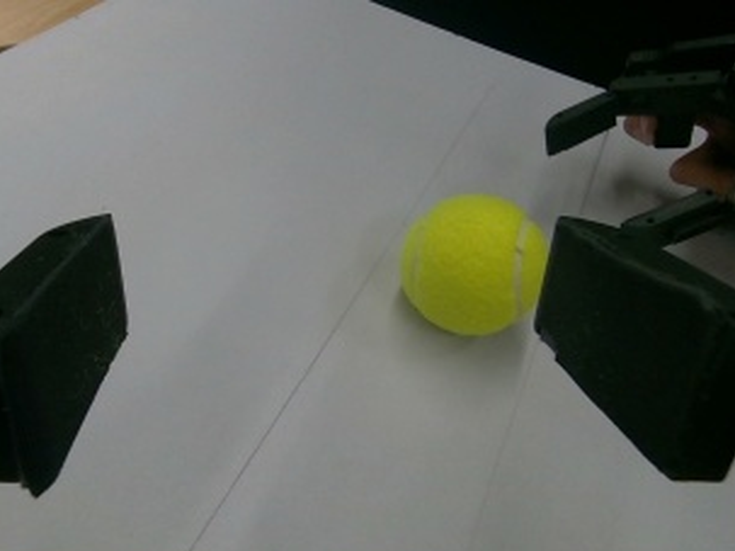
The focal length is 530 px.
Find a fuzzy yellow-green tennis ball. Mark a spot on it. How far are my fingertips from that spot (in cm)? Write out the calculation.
Where the fingertips would meet: pixel (321, 268), depth ≈ 10.8 cm
Fuzzy yellow-green tennis ball: pixel (474, 253), depth ≈ 22.2 cm
Forward = object depth − fingertip depth = 22.2 − 10.8 = 11.4 cm
Right of the fingertips ≈ 7.0 cm
Down from the fingertips ≈ -1.1 cm
Total distance = √(forward² + right² + down²) = √(11.4² + 7.0² + (-1.1)²) = 13.4 cm
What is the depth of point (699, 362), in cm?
6.9
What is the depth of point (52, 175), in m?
0.299
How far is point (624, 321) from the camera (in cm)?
8.1
